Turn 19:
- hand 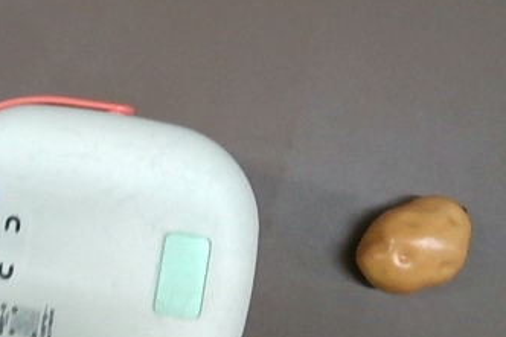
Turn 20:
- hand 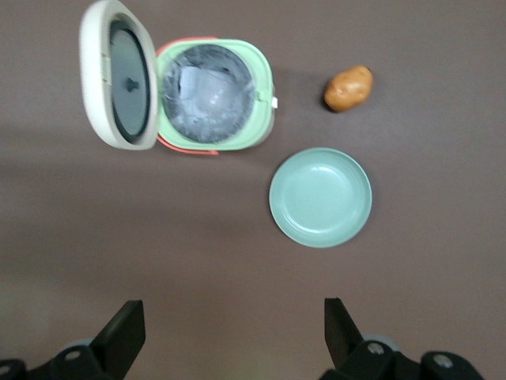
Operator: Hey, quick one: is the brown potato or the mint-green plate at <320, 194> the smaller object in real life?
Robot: brown potato
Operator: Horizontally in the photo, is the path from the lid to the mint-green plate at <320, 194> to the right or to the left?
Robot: right
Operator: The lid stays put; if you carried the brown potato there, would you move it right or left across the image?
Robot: left
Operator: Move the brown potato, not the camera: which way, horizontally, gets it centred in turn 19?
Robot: left
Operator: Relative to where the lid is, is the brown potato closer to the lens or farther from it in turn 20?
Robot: farther
